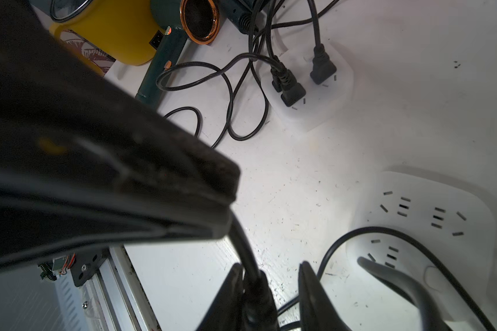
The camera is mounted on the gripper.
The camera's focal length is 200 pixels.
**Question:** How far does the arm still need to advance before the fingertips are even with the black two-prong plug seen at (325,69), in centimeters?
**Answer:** Roughly 17.1 cm.

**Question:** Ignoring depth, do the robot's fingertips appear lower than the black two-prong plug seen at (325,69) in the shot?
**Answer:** Yes.

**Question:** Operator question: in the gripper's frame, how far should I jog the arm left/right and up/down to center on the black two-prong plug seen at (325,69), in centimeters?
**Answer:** Go 5.8 cm right and 7.5 cm up.

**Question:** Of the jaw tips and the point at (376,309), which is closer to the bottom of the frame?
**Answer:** The point at (376,309) is nearer the bottom of the frame than the jaw tips.

